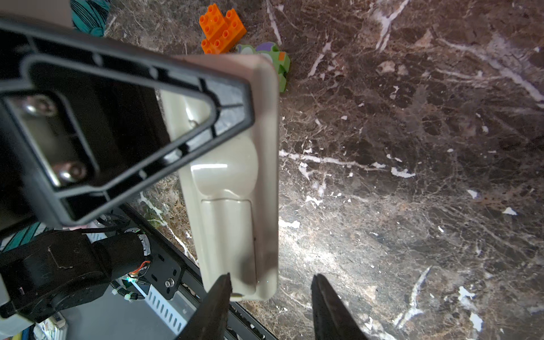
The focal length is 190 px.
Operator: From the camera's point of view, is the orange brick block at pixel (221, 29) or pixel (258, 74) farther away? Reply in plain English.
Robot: It's the orange brick block at pixel (221, 29).
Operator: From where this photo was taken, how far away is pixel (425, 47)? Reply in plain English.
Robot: I'd say 18.3 cm.
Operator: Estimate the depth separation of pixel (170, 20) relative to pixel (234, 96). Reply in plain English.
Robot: That's about 23.7 cm.
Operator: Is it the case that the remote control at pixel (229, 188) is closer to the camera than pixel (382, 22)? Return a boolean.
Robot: true
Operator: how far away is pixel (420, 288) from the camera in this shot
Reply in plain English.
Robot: Pixel (420, 288) sits about 19.2 cm away.
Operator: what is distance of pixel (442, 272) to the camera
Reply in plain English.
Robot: I'd estimate 18.5 cm.
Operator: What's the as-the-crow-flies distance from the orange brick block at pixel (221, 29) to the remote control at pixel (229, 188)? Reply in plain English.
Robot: roughly 24.9 cm
